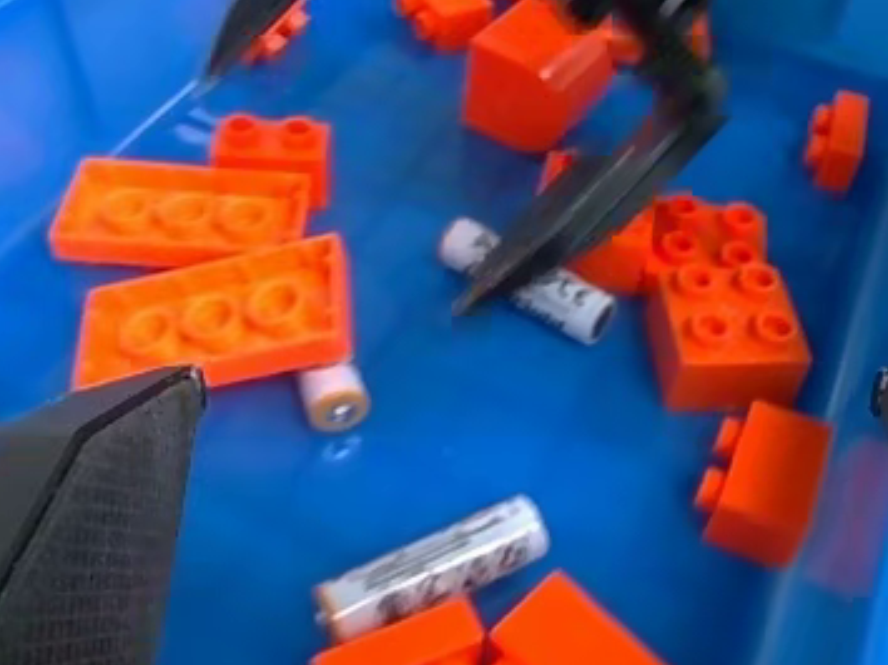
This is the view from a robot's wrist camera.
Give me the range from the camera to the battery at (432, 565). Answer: In this image, the depth of the battery at (432, 565) is roughly 184mm.
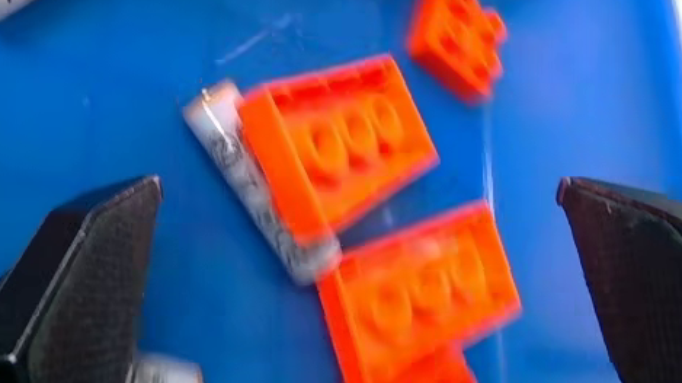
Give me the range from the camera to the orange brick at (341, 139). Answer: In this image, the depth of the orange brick at (341, 139) is roughly 131mm.
